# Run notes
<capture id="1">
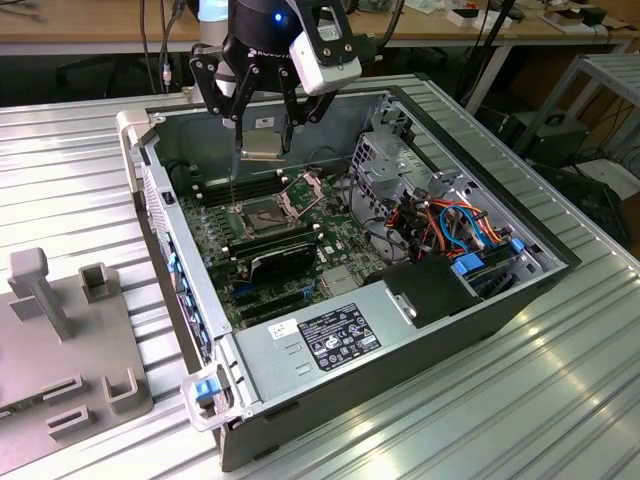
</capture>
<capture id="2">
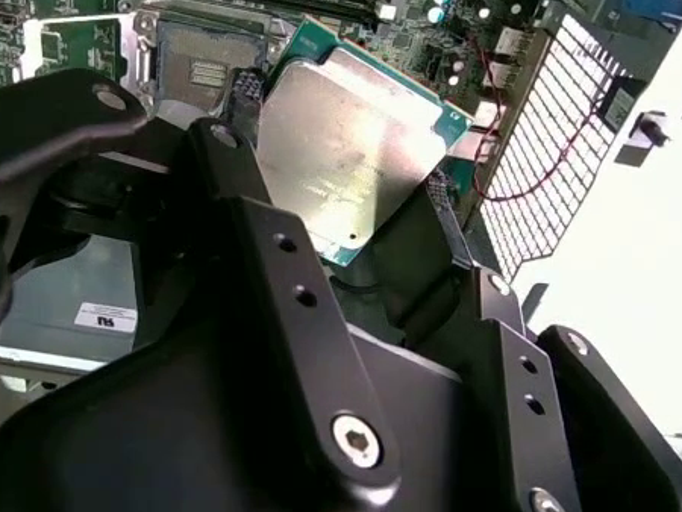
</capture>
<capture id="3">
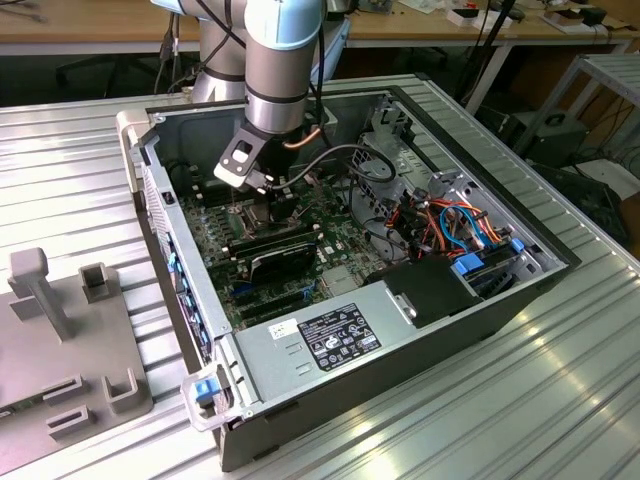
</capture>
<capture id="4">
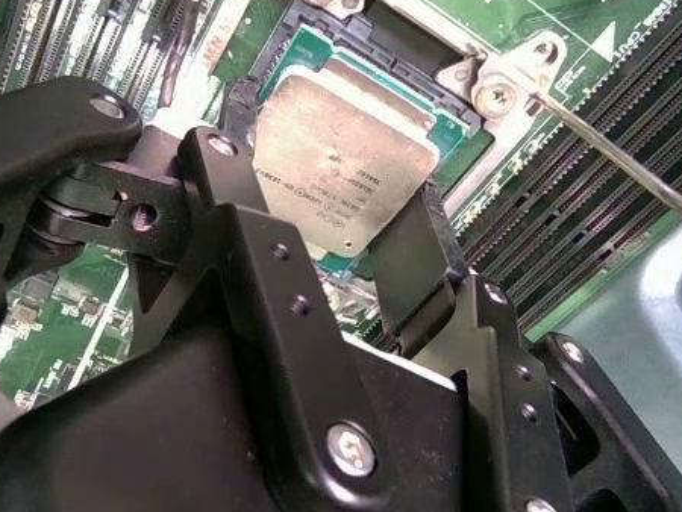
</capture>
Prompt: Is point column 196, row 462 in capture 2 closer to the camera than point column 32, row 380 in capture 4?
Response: yes

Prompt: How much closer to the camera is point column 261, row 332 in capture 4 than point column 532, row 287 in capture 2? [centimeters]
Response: 18.7

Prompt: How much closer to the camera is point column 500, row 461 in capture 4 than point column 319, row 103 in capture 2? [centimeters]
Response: 5.5

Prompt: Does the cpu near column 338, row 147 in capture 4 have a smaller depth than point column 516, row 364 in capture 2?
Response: no

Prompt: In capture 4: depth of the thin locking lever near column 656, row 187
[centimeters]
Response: 10.4

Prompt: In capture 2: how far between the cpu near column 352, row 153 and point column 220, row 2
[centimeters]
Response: 20.8

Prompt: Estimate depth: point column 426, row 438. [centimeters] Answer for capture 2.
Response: 8.5

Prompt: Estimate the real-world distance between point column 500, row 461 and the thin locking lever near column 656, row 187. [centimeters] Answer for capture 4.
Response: 5.5

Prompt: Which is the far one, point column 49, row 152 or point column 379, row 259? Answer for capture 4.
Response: point column 379, row 259

